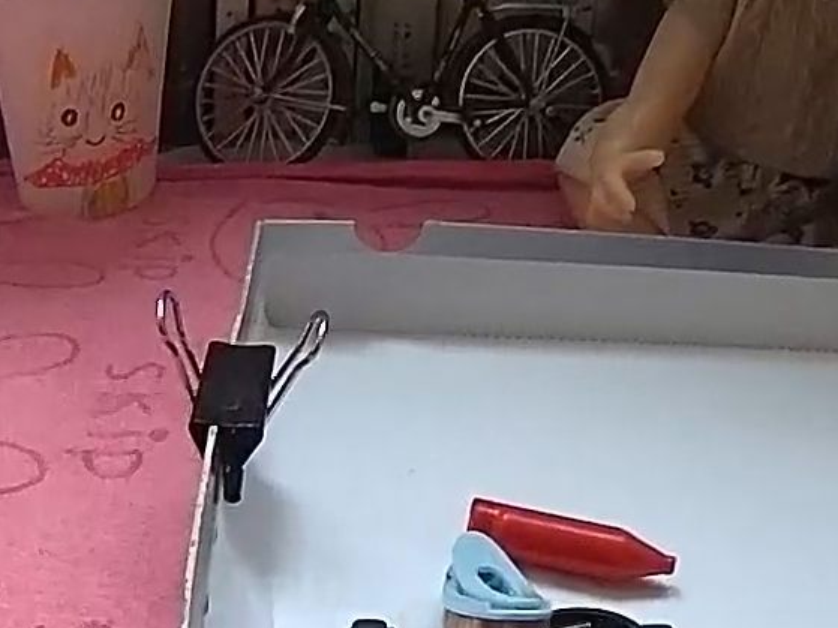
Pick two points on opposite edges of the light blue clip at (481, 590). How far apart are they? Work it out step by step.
True size ~ 1.9 cm
Endpoints: (440, 593), (536, 588)
Size in pixels = sqrt((536 - 440)**2 + (593 - 588)**2) = 96 px
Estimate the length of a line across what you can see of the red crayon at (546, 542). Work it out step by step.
True size ~ 4.7 cm
Endpoints: (466, 525), (675, 570)
Size in pixels = sqrt((675 - 466)**2 + (570 - 525)**2) = 214 px
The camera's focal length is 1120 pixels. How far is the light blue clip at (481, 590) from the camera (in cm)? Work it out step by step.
Distance from the camera = focal length * true size / size in pixels = 1120 * 1.9 / 96 = 22.2 cm
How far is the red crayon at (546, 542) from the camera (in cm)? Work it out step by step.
Distance from the camera = focal length * true size / size in pixels = 1120 * 4.7 / 214 = 24.6 cm
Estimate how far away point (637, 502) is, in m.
0.274
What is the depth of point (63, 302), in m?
0.331
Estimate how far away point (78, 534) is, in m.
0.241
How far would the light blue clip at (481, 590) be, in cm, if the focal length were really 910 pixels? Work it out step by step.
Distance from the camera = focal length * true size / size in pixels = 910 * 1.9 / 96 = 18.0 cm
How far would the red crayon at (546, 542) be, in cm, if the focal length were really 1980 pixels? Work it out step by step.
Distance from the camera = focal length * true size / size in pixels = 1980 * 4.7 / 214 = 43.5 cm
